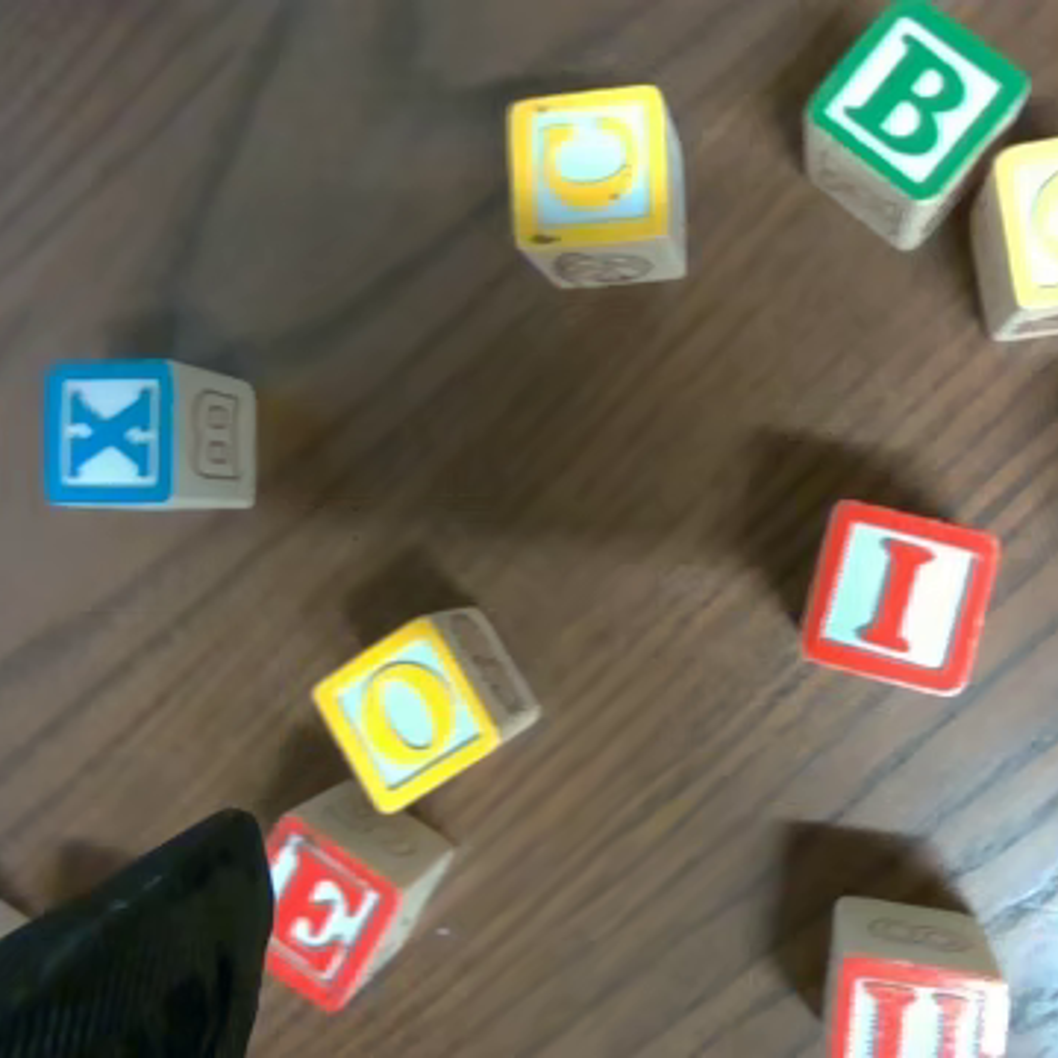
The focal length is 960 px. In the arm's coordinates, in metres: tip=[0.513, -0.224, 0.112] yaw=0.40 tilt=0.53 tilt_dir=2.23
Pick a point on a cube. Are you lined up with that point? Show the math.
Cube: pixel (921, 98)
Going straight down, the gripper lands at: (737, 713)
Error right in the image ≈ 0.036 m
Error up in the image ≈ 0.117 m
Image right, in the arm's axes = (cos(yaw), sin(yaw)) = (cos(0.40), sin(0.40)) = (0.921, 0.389)
Image up, in the arm's axes = (-sin(yaw), cos(yaw)) = (-0.389, 0.921)
Move = error right · image right + error up · image up = 0.036 · (0.921, 0.389) + 0.117 · (-0.389, 0.921) = (-0.012, 0.122) m
New position = tip + move = (0.513, -0.224) + (-0.012, 0.122) = (0.501, -0.102) m
Length of the move = √((-0.012)² + 0.122²) = 0.123 m
Lined up (within 0.02 m)? 0.123 ≥ 0.02, so no
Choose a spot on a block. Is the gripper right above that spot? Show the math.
Block: pixel (148, 436)
Going straight down, the gripper lands at: (737, 713)
Error right in the image ≈ -0.119 m
Error up in the image ≈ 0.058 m
Image right, in the arm's axes = (cos(yaw), sin(yaw)) = (cos(0.40), sin(0.40)) = (0.921, 0.389)
Image up, in the arm's axes = (-sin(yaw), cos(yaw)) = (-0.389, 0.921)
Move = error right · image right + error up · image up = -0.119 · (0.921, 0.389) + 0.058 · (-0.389, 0.921) = (-0.132, 0.007) m
New position = tip + move = (0.513, -0.224) + (-0.132, 0.007) = (0.381, -0.217) m
Length of the move = √((-0.132)² + 0.007²) = 0.132 m
Lined up (within 0.02 m)? 0.132 ≥ 0.02, so no
